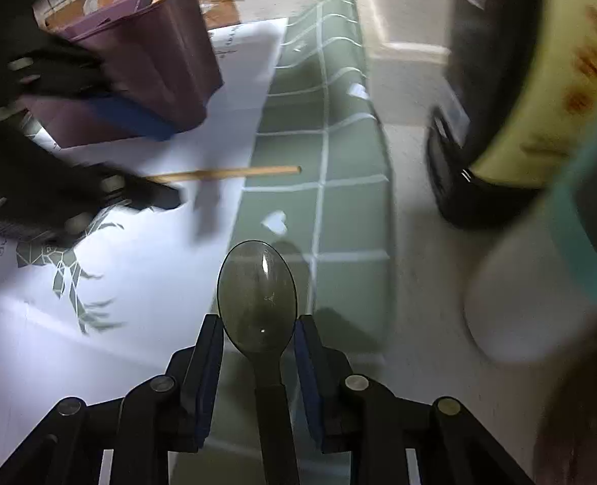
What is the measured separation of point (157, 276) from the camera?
168mm

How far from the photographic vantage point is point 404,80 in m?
0.179

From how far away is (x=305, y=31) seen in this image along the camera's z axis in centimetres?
27.7

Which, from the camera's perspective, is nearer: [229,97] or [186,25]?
[186,25]

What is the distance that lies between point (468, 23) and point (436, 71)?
2.99 inches

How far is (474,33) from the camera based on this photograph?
0.094 meters

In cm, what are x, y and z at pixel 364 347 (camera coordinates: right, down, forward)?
(3.0, 4.6, 13.0)

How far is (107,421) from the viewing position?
2.28 inches

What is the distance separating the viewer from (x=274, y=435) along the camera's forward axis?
8.8cm

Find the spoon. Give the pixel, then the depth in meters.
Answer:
(260, 300), 0.125 meters

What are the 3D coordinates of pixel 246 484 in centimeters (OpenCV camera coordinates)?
(-1.9, 10.8, 10.7)

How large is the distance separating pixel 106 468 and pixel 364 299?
15.6cm

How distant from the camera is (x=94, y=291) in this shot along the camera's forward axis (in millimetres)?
167

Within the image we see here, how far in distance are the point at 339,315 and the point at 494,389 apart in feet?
0.302

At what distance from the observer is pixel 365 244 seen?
155mm

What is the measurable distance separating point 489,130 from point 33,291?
0.305 metres

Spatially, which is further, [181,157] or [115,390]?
[181,157]

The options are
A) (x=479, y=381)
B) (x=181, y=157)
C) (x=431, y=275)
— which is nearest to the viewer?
(x=479, y=381)
